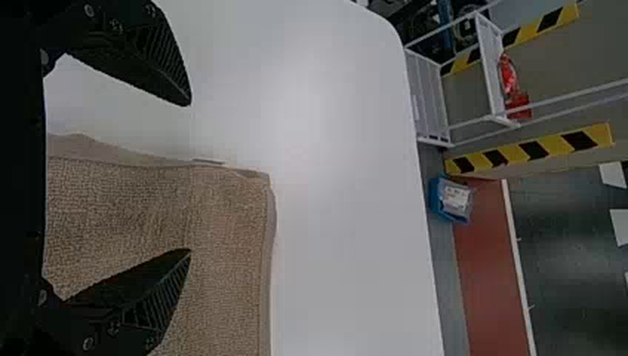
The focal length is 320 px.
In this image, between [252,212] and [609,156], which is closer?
[252,212]

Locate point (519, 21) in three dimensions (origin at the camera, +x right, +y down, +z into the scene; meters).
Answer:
(1.135, -0.859, 1.758)

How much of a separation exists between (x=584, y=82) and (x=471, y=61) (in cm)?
58.9

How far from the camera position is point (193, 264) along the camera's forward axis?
0.735 feet

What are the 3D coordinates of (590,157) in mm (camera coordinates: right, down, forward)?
(1532, -104, 1761)

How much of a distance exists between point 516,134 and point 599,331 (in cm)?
327.5

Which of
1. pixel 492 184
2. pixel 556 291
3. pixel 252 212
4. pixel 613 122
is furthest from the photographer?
pixel 556 291

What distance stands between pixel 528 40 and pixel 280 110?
1939mm

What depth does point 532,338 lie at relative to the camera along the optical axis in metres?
2.43

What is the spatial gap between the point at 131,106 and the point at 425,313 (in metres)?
0.37

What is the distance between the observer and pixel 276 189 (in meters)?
0.28

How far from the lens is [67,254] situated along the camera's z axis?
0.573 ft

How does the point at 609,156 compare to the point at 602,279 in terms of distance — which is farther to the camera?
the point at 602,279

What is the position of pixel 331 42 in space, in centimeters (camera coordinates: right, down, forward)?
(1.9, -14.9, 35.5)

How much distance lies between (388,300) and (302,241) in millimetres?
129

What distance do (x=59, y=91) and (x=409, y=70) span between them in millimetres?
1862

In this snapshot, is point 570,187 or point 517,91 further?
point 570,187

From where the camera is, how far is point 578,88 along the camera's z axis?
151.3 centimetres

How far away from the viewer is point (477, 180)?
2.35 meters

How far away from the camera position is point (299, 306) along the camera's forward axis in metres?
0.28

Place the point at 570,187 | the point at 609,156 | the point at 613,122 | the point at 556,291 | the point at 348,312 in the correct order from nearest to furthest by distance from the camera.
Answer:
1. the point at 348,312
2. the point at 613,122
3. the point at 609,156
4. the point at 556,291
5. the point at 570,187

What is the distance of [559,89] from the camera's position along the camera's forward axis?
1569 mm

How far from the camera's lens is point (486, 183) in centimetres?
242.6
